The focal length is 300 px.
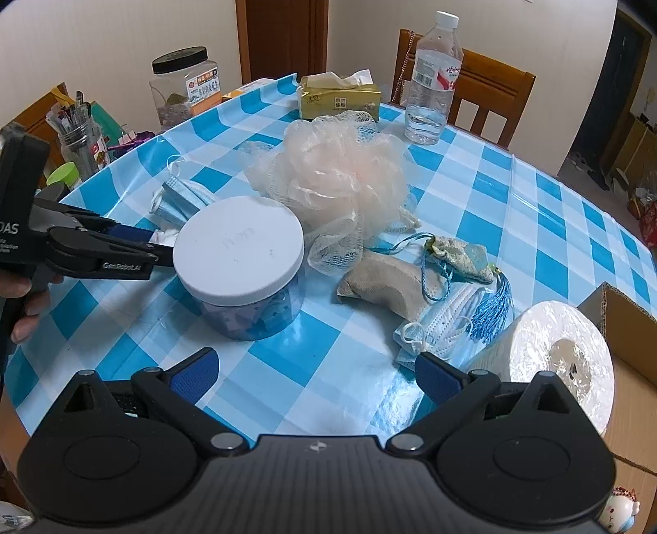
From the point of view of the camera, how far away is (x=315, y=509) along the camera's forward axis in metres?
0.038

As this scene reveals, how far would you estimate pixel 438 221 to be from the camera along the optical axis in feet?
1.098

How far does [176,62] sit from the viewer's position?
13.21 inches

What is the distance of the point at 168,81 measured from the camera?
1.182 ft

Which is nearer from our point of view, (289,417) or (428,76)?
(289,417)

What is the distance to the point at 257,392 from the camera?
0.222 metres

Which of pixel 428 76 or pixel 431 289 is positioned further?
pixel 428 76

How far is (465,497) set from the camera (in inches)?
1.49

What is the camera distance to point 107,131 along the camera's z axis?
672 millimetres

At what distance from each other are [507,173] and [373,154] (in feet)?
1.077

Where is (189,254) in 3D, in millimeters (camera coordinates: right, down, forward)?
(-93, -20, 208)

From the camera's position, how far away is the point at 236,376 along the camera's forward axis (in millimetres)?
228

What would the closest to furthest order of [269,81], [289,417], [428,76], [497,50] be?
[289,417]
[428,76]
[269,81]
[497,50]

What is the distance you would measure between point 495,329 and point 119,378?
0.346m

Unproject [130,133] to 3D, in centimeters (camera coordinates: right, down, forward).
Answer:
(-32.4, -25.6, 41.0)

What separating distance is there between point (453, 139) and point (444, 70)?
159 millimetres

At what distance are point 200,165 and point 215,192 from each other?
0.248ft
